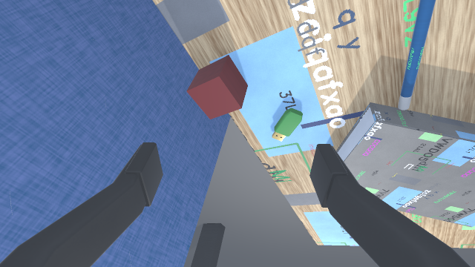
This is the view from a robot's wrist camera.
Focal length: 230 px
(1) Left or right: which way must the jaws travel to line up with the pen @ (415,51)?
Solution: Right.
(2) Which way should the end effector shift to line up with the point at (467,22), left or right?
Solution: Right.
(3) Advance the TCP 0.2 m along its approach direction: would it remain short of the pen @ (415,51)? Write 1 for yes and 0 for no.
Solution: 0
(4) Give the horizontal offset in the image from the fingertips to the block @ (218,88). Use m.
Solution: Left: 0.015 m.
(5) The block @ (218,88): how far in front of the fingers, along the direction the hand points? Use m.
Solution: 0.070 m.
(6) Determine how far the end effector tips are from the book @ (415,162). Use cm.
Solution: 18.5 cm.
